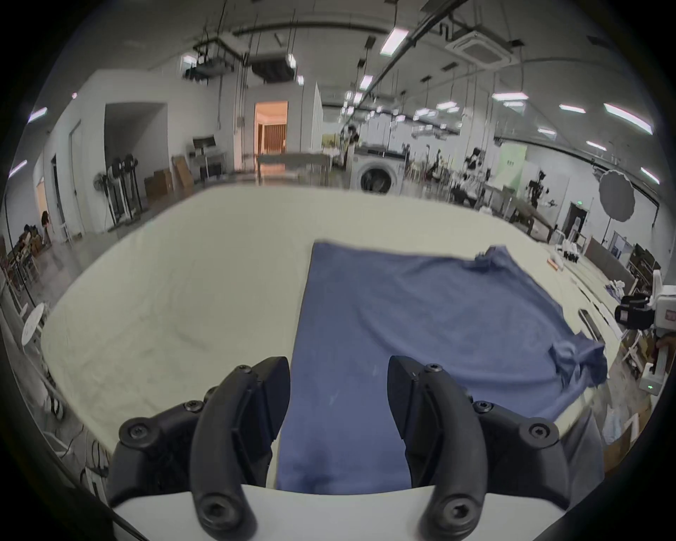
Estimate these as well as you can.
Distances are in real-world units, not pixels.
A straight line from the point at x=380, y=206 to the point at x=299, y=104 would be 6.77 m long.
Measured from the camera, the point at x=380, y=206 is 0.81 m away.
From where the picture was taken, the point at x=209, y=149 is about 4.27 m away.
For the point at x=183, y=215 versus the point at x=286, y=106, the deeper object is the point at x=286, y=106.
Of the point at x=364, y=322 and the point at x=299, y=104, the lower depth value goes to the point at x=364, y=322.
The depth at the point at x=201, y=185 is 4.10 m.
